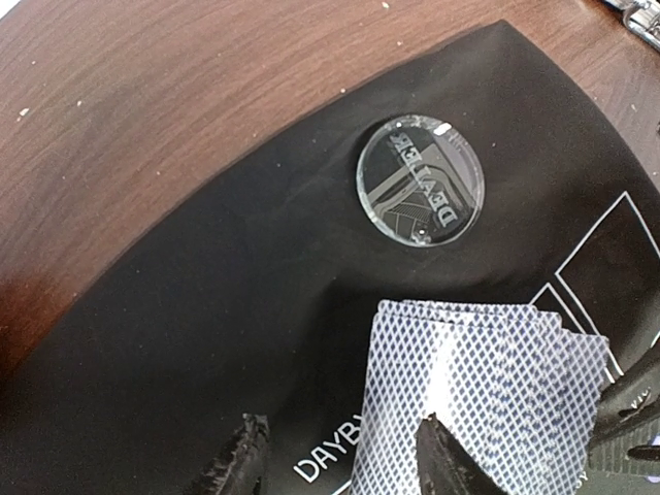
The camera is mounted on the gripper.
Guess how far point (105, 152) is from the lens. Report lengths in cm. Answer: About 15.2 cm.
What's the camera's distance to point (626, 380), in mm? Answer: About 100 mm.
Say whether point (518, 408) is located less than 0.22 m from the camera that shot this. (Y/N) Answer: Y.
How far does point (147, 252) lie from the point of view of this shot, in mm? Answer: About 140 mm.
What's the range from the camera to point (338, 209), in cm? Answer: About 14.9 cm.
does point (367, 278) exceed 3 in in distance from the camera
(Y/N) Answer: Y.
